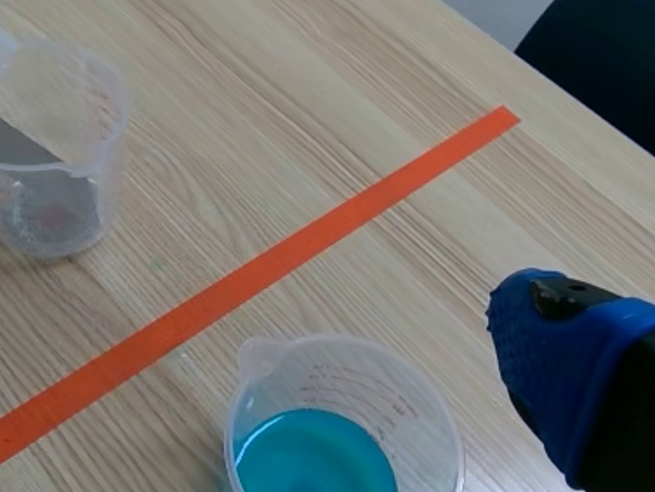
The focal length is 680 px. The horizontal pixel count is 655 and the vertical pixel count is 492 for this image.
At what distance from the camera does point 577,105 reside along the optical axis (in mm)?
569

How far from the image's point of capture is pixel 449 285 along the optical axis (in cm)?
42.8

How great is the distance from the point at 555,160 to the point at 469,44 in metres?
0.13

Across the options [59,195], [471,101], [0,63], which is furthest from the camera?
[471,101]

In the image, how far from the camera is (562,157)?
0.53m

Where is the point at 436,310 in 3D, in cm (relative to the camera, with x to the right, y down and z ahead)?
(6.5, 3.9, 41.4)

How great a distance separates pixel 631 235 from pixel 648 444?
447mm

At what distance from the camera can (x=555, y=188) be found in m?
0.50

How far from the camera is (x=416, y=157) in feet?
1.61

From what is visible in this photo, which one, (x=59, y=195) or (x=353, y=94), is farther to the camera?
(x=353, y=94)

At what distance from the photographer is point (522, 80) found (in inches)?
22.53

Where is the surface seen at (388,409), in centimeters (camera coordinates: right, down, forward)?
(2.6, 7.1, 29.5)

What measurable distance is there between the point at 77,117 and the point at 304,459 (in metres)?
0.24

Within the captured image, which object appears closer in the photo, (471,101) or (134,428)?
(134,428)

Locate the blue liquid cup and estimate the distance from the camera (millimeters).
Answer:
(346, 465), 318 millimeters

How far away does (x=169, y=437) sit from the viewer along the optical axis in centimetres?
32.8

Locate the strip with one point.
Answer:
(44,152)

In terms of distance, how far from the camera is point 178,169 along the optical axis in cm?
43.5

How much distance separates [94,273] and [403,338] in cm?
18.0
